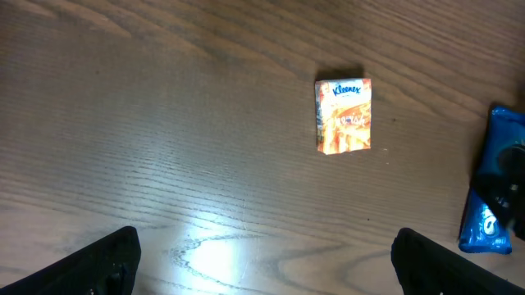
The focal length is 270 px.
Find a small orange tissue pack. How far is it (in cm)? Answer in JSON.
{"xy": [343, 95], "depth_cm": 26.1}
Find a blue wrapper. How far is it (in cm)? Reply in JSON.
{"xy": [484, 238], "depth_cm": 35.4}
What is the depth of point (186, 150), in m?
0.27
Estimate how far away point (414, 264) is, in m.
0.08
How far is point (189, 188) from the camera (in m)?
0.28
